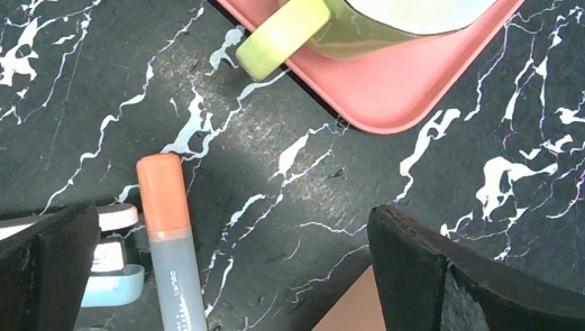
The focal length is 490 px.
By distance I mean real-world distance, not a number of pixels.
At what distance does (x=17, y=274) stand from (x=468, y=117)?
0.27m

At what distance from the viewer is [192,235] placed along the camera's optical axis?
0.28 meters

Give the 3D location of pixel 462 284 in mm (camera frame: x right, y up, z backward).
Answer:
(29, -21, -88)

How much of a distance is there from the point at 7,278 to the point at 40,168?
18.8 cm

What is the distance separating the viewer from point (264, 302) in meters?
0.29

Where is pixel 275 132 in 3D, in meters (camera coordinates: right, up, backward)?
(-0.010, 0.019, -0.281)

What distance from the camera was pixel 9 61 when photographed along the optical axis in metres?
0.25

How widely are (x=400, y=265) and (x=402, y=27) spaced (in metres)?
0.09

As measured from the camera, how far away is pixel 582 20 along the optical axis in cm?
31.3

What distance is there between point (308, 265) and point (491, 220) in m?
0.12

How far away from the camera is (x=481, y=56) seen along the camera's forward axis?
30.2cm

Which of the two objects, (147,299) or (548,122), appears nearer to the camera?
(147,299)

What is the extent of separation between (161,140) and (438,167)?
16.5cm

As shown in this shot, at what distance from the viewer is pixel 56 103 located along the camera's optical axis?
0.845 ft

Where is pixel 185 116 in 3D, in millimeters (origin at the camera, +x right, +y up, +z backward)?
(-61, 28, -271)

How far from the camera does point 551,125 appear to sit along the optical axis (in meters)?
0.31

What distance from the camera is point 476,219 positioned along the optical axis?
0.31m

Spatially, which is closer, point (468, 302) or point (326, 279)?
point (468, 302)

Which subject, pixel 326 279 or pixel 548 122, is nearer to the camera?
pixel 326 279

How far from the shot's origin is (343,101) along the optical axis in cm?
28.2

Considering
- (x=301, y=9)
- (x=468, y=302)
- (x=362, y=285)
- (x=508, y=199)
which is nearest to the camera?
(x=468, y=302)

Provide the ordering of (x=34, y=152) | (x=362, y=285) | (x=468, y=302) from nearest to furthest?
(x=468, y=302), (x=34, y=152), (x=362, y=285)
